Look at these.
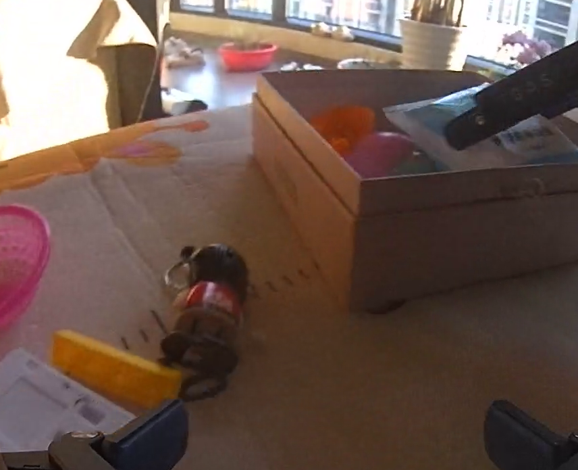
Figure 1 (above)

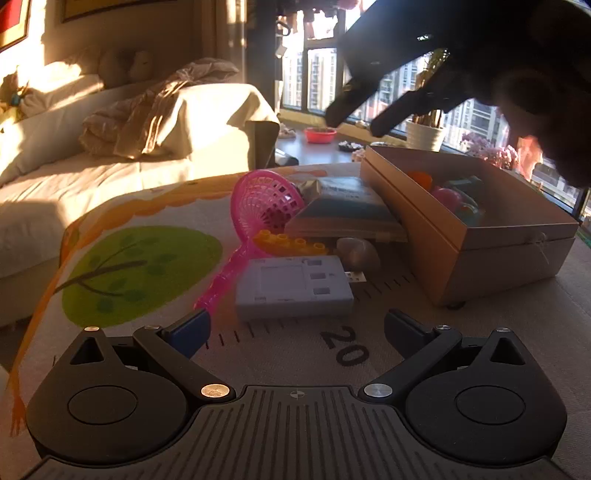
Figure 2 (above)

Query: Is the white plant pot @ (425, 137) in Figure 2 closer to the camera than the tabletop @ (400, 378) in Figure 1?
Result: nope
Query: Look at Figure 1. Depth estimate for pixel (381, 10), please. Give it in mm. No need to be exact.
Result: 2747 millimeters
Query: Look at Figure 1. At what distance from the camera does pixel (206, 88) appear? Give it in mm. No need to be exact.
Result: 2542 millimeters
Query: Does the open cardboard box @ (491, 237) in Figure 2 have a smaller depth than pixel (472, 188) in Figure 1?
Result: yep
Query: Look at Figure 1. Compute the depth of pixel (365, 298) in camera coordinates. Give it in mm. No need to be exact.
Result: 239 millimeters
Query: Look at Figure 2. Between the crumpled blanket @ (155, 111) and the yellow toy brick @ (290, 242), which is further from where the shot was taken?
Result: the crumpled blanket
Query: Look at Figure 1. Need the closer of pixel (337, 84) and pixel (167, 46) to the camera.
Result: pixel (337, 84)
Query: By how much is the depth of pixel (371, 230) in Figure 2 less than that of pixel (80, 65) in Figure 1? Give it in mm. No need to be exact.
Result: 613 millimeters
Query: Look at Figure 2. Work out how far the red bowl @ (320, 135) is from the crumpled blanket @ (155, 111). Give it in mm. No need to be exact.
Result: 2234 millimeters
